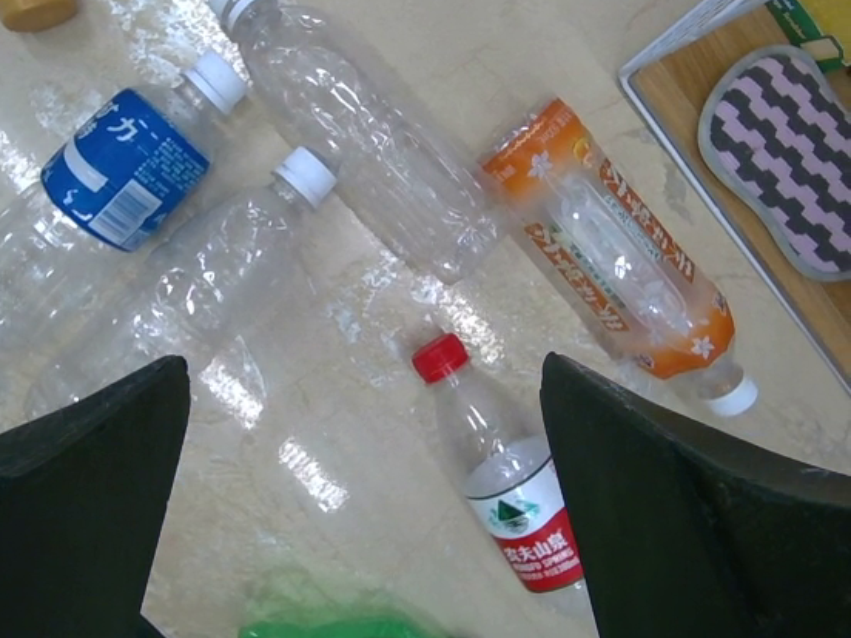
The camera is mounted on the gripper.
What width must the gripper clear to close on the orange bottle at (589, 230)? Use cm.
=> 6.9
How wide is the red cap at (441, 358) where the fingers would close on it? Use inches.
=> 0.8
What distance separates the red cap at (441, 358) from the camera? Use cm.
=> 35.4
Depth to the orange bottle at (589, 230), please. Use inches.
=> 12.9
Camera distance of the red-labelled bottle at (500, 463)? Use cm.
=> 34.3
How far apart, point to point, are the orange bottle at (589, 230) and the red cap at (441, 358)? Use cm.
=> 10.9
